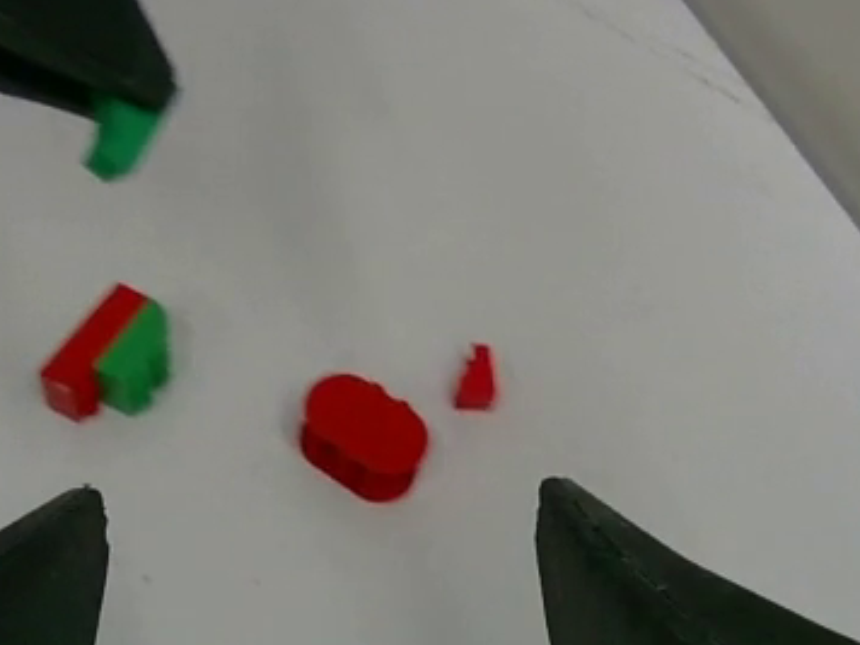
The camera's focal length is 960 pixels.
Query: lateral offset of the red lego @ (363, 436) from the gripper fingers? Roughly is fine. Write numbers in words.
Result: Right by ten millimetres.
